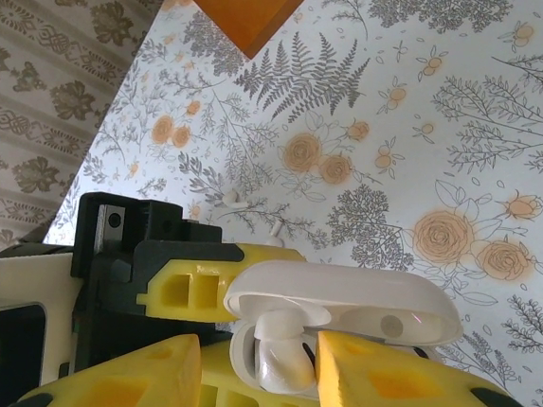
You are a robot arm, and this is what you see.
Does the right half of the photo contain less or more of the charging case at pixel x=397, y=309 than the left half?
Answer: More
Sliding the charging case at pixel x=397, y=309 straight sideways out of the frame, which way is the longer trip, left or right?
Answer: Left
